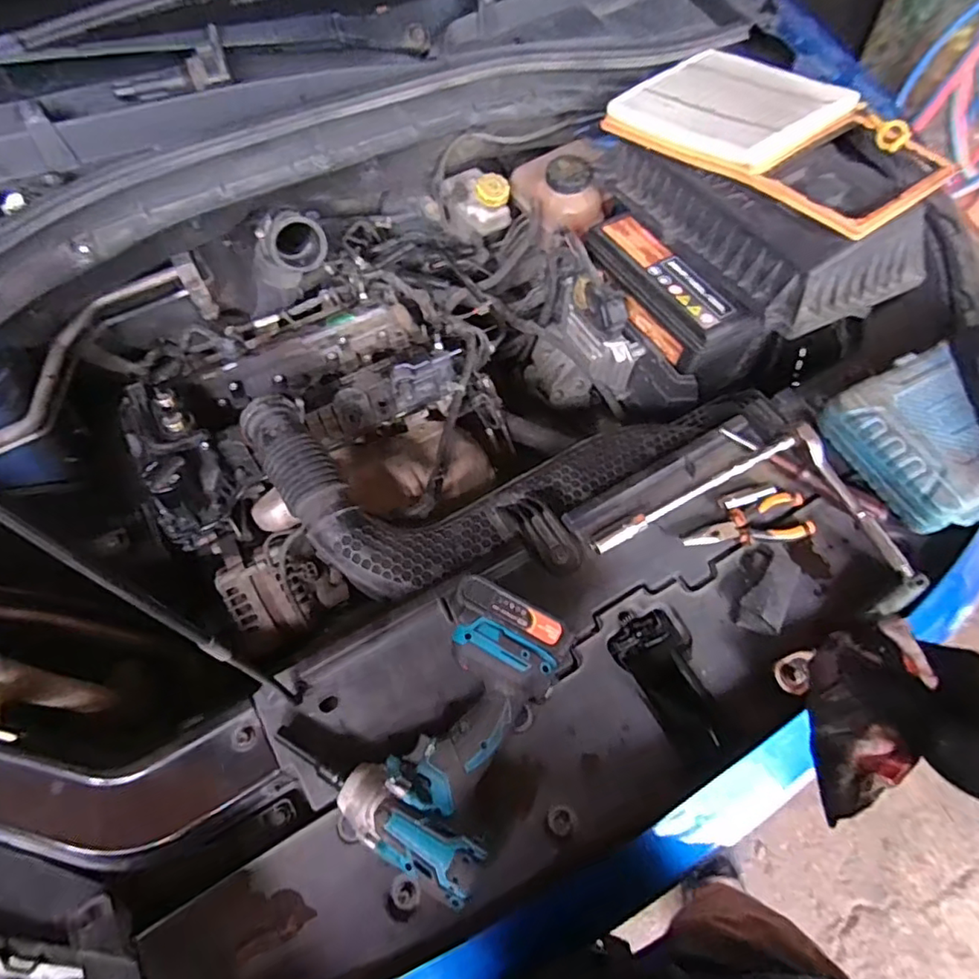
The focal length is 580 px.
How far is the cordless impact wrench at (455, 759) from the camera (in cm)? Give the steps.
Edge pixels: (539, 609), (391, 867)
True size parallel to the image plane ≈ 25.7 cm
Apparent size = √((539 − 391)² + (867 − 609)²) = 297 px
Depth = focal length × true size ÷ apparent size = 580 × 25.7 ÷ 297 = 50.2 cm
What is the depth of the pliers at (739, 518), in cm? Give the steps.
Edge pixels: (684, 539), (815, 532)
True size parallel to the image plane ≈ 14.2 cm
Apparent size = √((815 − 684)² + (539 − 532)²) = 131 px
Depth = focal length × true size ÷ apparent size = 580 × 14.2 ÷ 131 = 62.9 cm
